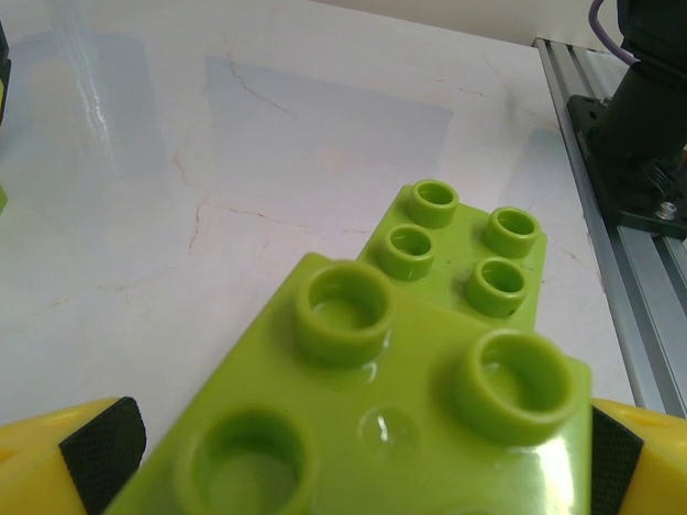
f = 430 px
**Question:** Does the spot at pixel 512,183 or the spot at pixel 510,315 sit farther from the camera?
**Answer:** The spot at pixel 512,183.

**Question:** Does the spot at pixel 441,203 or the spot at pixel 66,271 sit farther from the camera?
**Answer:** The spot at pixel 66,271.

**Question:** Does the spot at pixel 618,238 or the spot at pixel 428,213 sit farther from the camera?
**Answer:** The spot at pixel 618,238.

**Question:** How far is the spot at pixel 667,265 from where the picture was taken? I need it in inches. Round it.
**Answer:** 10 inches.

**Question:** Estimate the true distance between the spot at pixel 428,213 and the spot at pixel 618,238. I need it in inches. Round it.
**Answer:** 10 inches.

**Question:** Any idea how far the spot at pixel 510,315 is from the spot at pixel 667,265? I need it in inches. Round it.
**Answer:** 10 inches.

